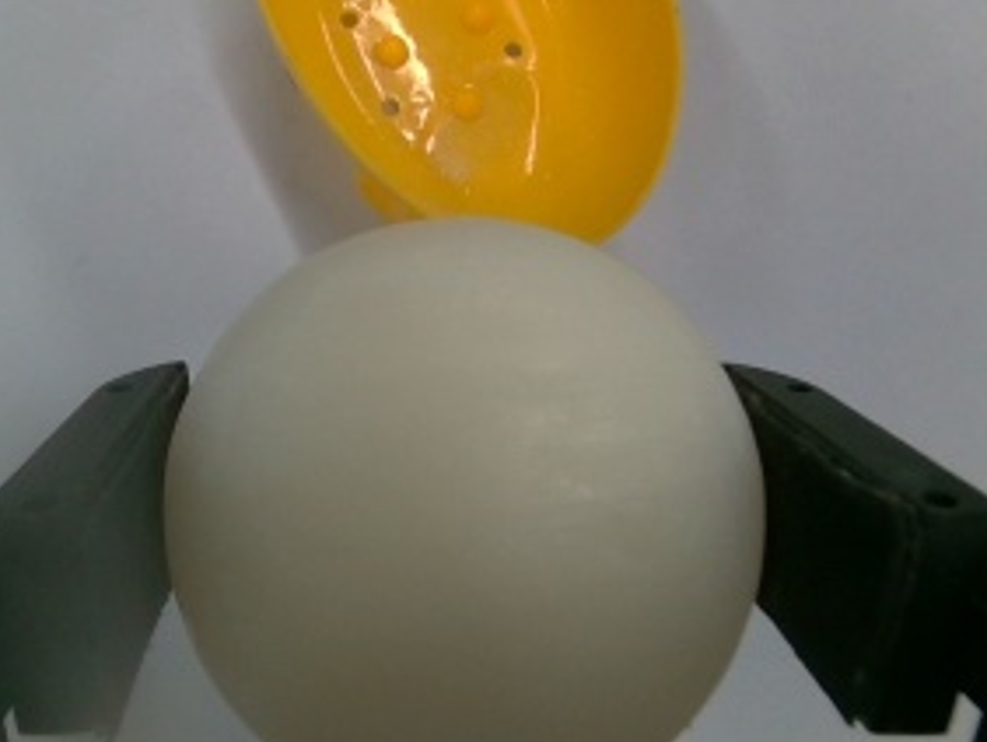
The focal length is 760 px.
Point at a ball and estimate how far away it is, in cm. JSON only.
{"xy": [460, 498], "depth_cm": 7.1}
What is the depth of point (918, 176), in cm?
19.3
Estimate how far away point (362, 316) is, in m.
0.08
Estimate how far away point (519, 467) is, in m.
0.07
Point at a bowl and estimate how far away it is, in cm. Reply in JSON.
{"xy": [467, 64], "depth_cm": 16.9}
